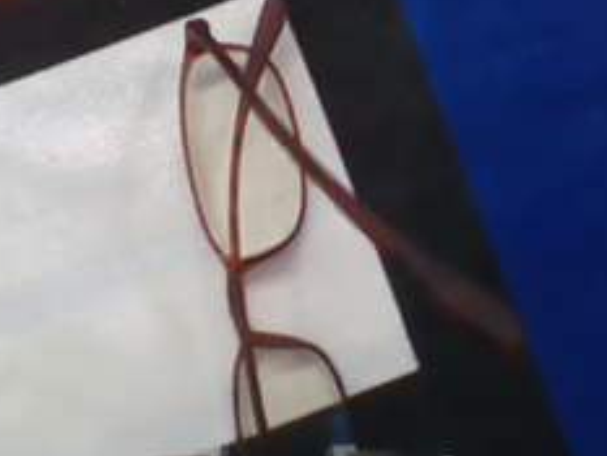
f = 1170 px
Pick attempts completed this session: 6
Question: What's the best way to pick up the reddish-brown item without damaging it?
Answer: Gently, by the frame, without touching the lenses

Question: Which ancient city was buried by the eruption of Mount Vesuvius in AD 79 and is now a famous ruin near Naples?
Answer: Pompeii

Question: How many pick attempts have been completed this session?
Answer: 6 pick attempts

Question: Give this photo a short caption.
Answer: Glasses lying on a white sheet

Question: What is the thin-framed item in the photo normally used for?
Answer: It is worn on the face to help someone see more clearly.

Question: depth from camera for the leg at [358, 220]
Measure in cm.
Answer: 27.5

